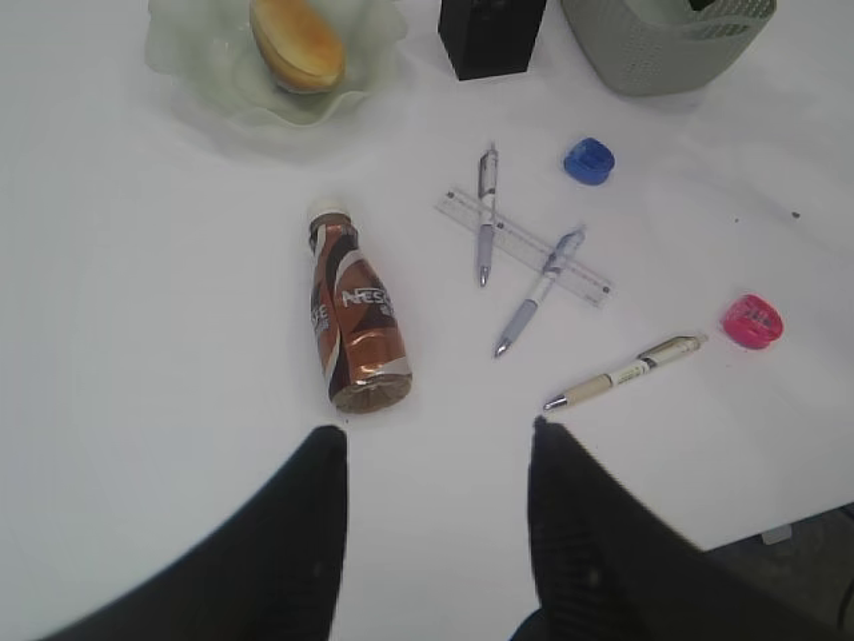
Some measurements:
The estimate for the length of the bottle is 16.5 cm.
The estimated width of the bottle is 5.3 cm.
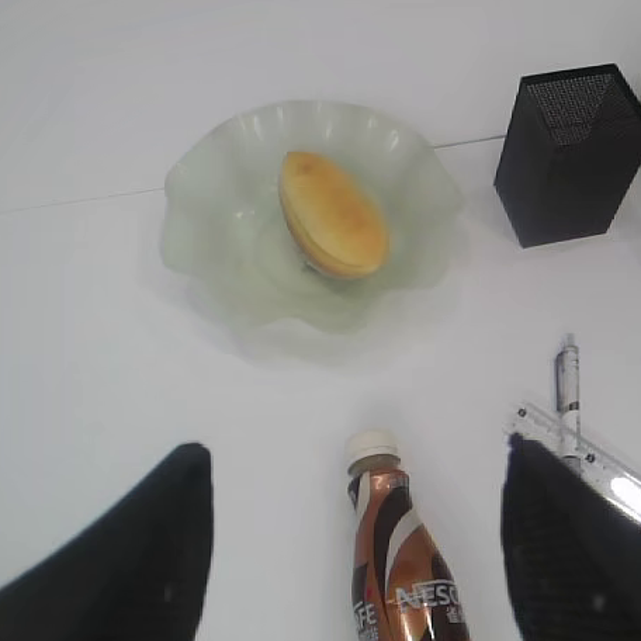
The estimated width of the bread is 5.9 cm.
